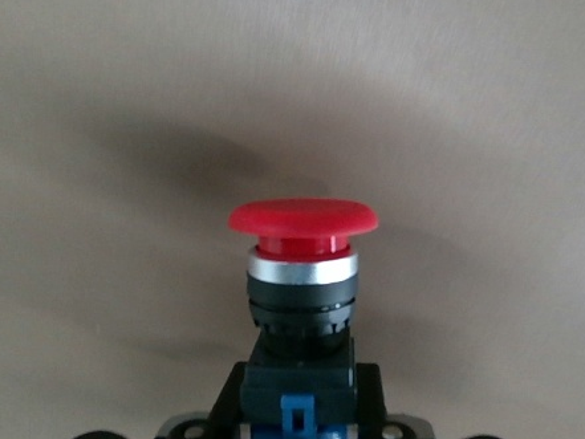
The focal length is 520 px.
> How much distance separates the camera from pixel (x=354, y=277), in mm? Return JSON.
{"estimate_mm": 135}
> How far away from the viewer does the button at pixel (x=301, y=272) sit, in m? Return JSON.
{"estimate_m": 0.127}
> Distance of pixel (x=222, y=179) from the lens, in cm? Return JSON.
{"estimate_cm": 17.3}
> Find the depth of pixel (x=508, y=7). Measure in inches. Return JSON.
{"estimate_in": 6.1}
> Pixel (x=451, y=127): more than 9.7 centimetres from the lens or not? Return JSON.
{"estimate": true}
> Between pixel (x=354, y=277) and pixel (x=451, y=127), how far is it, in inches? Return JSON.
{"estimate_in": 2.6}
